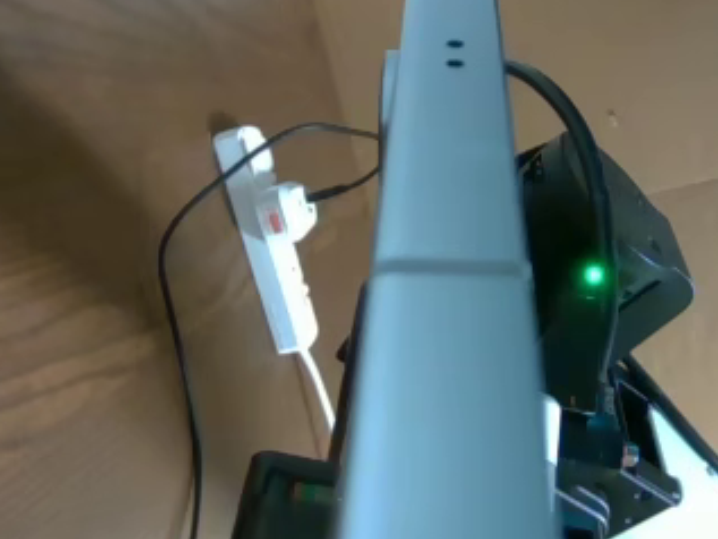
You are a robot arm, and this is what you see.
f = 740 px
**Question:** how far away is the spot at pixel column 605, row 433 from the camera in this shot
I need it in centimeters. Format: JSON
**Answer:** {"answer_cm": 15.9}

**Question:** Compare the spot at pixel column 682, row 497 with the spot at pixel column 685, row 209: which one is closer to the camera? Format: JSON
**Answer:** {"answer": "spot at pixel column 682, row 497"}

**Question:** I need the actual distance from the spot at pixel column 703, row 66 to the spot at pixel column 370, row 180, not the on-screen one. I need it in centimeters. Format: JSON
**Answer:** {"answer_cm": 47.9}

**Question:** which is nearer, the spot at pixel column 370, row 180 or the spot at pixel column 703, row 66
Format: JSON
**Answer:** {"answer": "spot at pixel column 703, row 66"}

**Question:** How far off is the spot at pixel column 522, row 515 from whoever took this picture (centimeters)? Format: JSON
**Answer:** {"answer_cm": 6.7}

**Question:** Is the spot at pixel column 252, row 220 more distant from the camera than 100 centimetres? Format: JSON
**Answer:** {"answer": false}

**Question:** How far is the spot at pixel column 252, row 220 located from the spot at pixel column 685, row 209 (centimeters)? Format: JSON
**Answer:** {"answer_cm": 61.4}

